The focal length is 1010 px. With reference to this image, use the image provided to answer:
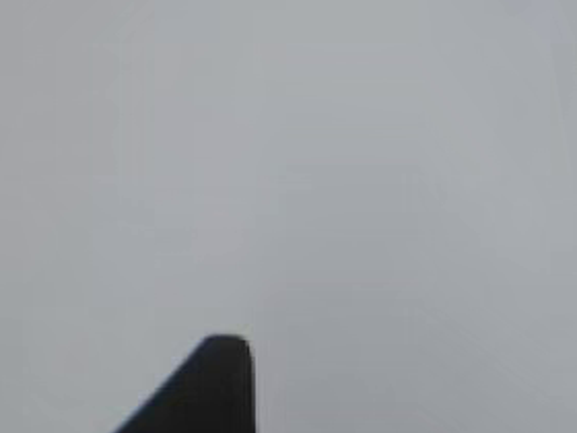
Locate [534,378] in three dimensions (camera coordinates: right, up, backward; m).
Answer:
(0.101, -0.066, -0.416)

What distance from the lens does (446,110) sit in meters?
0.526

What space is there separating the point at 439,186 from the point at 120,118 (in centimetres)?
18.6

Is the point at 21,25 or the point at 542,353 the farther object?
the point at 21,25

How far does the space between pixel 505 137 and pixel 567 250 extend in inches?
3.08

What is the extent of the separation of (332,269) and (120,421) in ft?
0.361

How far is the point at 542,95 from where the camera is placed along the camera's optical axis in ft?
1.702

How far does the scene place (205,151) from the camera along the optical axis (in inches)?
21.27

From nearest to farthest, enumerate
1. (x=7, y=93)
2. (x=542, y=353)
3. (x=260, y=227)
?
(x=542, y=353) < (x=260, y=227) < (x=7, y=93)

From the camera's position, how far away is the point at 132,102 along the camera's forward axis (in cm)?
57.7

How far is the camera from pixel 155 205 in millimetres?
522

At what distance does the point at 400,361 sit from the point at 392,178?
0.104 m

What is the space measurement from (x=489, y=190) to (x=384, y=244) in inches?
2.30

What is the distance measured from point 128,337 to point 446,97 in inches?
7.88

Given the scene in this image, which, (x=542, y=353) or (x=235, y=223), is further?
(x=235, y=223)

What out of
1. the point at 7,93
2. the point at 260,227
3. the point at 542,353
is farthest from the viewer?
the point at 7,93

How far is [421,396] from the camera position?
0.422 metres

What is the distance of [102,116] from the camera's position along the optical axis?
0.574 m

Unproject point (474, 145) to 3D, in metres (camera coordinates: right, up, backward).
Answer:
(0.094, 0.035, -0.505)

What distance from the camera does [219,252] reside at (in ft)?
1.620

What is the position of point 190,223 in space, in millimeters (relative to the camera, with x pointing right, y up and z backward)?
(-47, -3, -509)

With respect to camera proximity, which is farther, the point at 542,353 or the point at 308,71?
the point at 308,71

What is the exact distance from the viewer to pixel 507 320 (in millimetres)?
435
